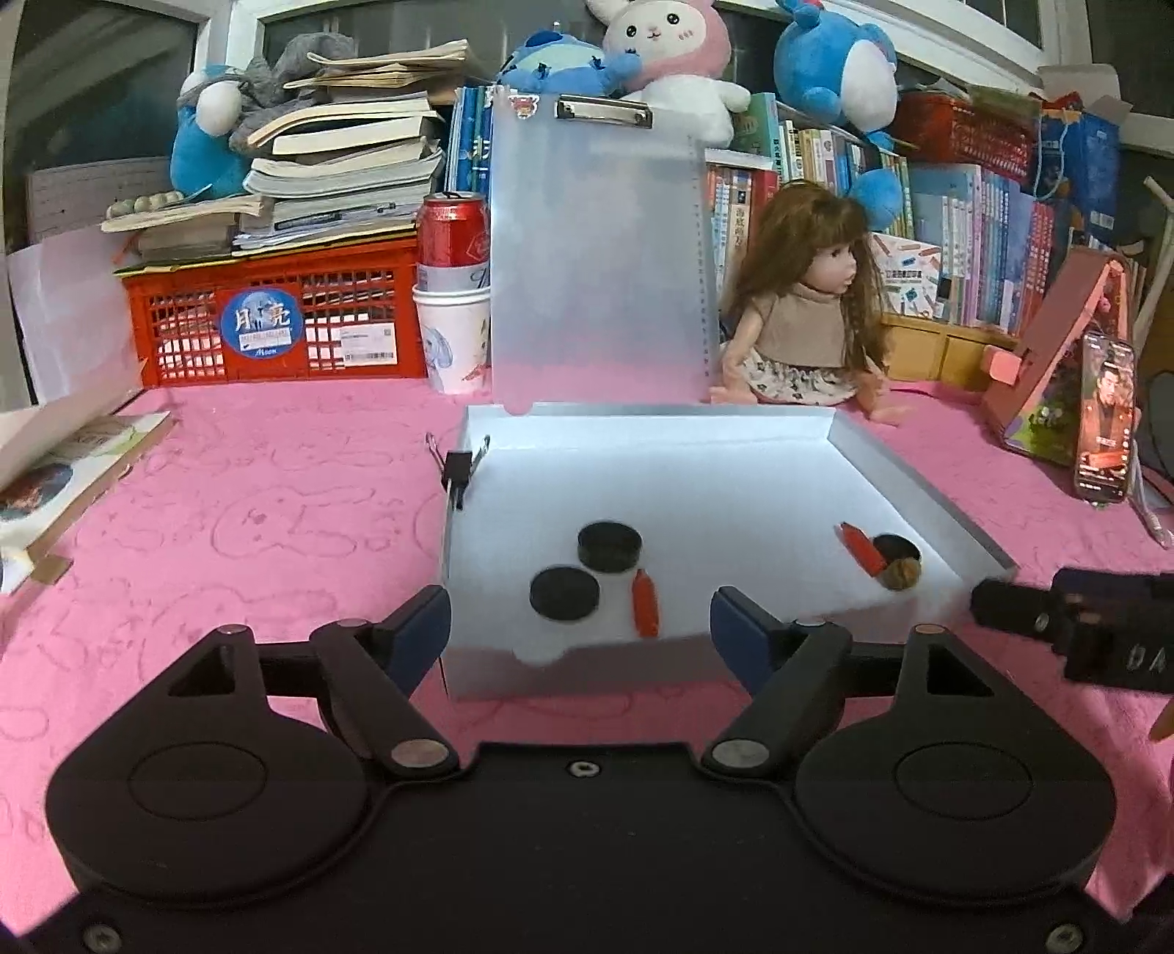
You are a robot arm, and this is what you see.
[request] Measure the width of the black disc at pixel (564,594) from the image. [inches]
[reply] 1.3 inches
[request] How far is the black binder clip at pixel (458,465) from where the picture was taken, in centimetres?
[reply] 30.5 centimetres
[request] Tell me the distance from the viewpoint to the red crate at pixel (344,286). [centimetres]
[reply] 49.5 centimetres
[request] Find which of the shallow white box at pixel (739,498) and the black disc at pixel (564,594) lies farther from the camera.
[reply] the shallow white box
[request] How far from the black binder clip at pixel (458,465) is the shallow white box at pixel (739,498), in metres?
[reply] 0.179 metres
